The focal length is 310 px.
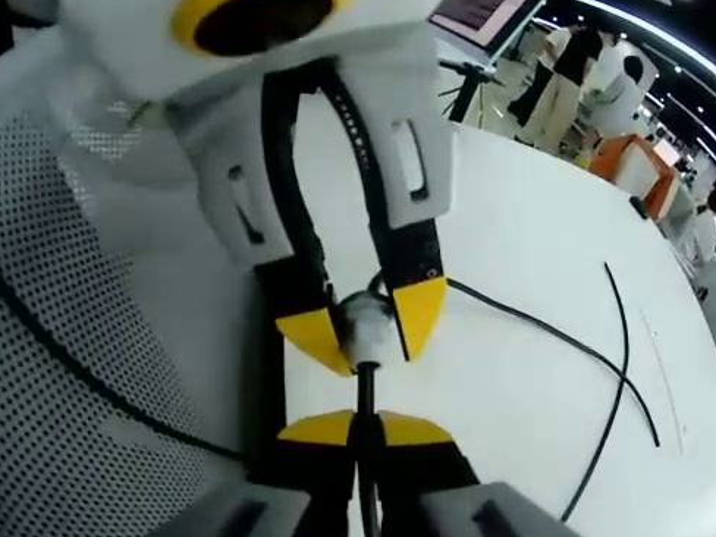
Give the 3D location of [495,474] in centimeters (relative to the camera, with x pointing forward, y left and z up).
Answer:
(19.0, -10.9, -16.5)

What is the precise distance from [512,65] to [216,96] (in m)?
5.879

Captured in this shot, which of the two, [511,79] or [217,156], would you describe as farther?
[511,79]

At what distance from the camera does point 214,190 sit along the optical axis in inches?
3.45

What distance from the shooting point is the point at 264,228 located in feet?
0.316

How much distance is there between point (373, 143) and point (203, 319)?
20.5cm

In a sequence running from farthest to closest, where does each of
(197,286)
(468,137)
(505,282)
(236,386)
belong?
1. (468,137)
2. (505,282)
3. (197,286)
4. (236,386)

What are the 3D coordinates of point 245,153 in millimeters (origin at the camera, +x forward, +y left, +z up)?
(83, 33, 34)

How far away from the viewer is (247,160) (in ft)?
0.277

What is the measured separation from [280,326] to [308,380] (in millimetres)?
114

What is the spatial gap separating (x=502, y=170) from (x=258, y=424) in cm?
52.8

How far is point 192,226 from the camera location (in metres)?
0.275

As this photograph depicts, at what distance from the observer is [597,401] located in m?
0.247

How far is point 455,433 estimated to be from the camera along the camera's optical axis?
0.684 ft

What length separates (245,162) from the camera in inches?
3.32

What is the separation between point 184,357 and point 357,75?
21.6 cm

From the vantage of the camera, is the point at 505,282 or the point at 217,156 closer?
the point at 217,156

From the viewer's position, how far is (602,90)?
2318 mm

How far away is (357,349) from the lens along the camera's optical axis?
0.120m

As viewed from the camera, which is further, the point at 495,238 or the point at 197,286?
the point at 495,238

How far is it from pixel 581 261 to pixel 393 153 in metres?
0.457

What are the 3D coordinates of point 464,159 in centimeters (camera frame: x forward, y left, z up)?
(47.6, -17.7, 18.5)

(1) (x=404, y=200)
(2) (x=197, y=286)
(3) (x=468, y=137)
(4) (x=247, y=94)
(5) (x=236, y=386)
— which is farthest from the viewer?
(3) (x=468, y=137)
